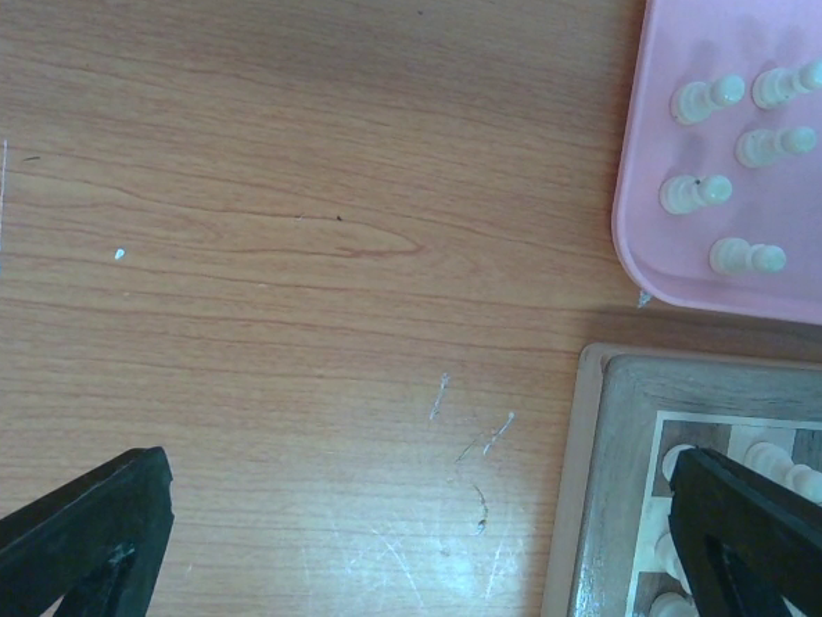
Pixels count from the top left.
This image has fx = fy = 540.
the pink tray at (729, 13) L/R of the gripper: right
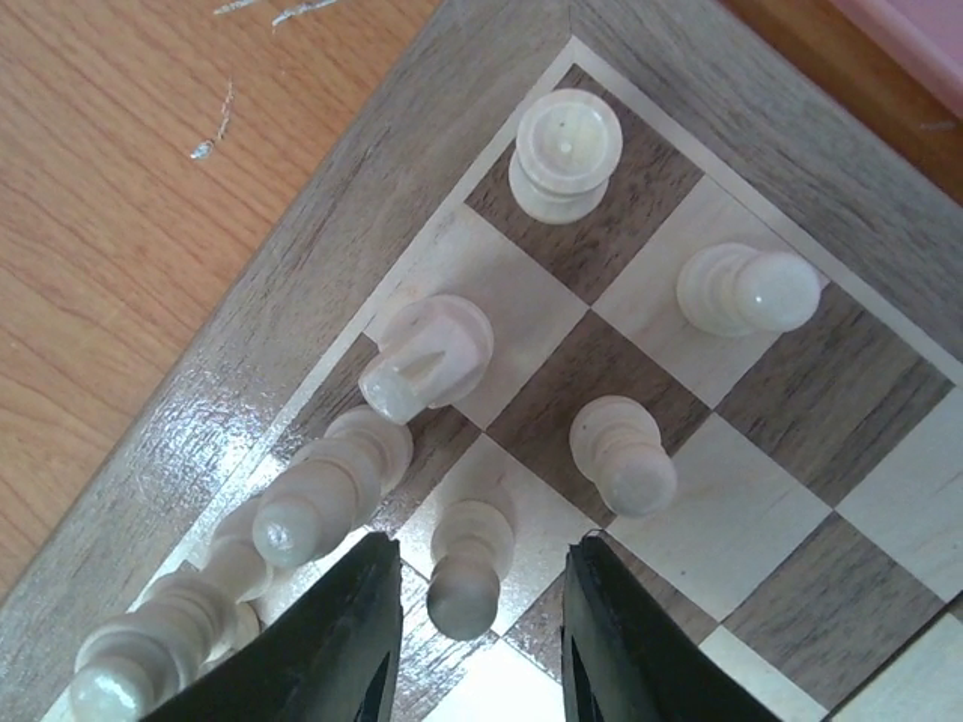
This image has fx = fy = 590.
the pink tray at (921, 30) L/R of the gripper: right
